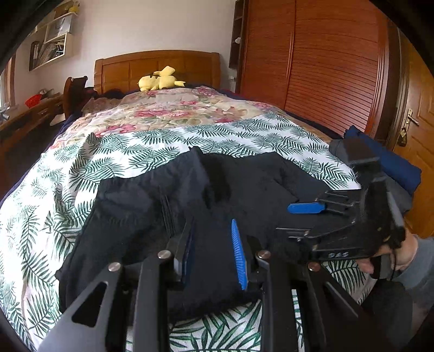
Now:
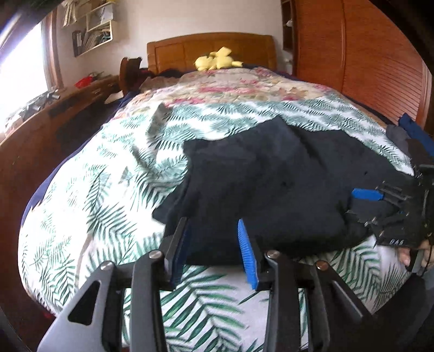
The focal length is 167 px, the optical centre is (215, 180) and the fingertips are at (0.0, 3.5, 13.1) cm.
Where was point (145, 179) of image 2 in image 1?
[60, 228]
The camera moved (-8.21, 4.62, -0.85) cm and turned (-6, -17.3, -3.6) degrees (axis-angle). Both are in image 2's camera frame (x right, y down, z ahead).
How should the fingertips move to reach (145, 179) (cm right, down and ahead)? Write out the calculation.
Match in image 1: (60, 228)
Lens distortion: too large to triangulate
Depth by eye ≈ 26.7 cm
Right of the camera ≈ -11.9 cm
Down from the camera ≈ -0.2 cm
From the fingertips = (right, down, depth) - fingertips = (-11.9, -0.2, 26.7) - (0.0, 3.5, 13.1) = (-11.9, -3.7, 13.6) cm
Would closing now pinch that exact spot? no
